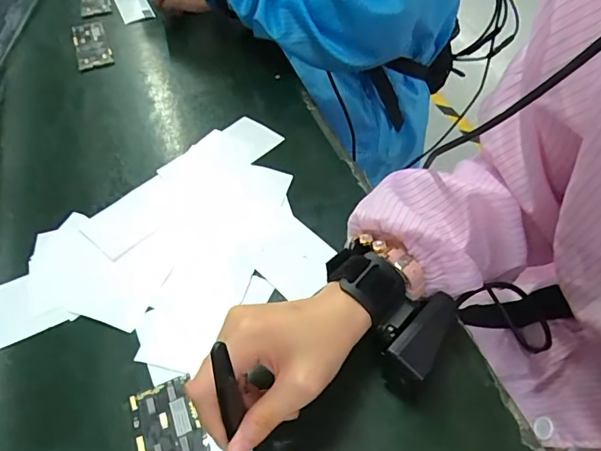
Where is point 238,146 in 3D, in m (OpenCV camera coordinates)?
(-0.066, -0.084, 0.500)

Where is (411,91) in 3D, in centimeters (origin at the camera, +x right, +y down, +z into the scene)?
(18.0, -21.6, 76.8)

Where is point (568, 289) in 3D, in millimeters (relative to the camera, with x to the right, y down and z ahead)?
(178, 43, 307)

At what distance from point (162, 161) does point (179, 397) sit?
0.259 metres

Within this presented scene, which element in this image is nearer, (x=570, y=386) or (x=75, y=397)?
(x=75, y=397)

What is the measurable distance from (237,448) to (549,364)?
29.3 cm

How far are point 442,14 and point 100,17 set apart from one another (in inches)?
18.83

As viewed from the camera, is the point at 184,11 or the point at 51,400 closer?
the point at 51,400

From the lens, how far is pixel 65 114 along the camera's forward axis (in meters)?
0.553

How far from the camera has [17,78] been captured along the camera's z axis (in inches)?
23.40

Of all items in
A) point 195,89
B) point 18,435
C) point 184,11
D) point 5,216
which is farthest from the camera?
point 184,11

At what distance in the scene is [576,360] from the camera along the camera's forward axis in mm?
390

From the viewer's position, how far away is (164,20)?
618 millimetres

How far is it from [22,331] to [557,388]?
481 millimetres

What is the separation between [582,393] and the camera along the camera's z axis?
14.87 inches

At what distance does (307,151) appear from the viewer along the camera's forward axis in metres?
0.492

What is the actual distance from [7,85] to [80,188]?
0.761ft

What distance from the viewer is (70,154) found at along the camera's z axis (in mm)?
499

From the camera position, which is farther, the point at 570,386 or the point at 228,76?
the point at 228,76

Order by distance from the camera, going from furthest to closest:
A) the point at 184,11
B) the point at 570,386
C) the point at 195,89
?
the point at 184,11, the point at 195,89, the point at 570,386

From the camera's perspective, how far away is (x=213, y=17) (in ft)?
2.010

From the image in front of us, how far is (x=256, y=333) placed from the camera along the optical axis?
26.0 centimetres

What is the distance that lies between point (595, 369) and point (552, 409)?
0.172ft
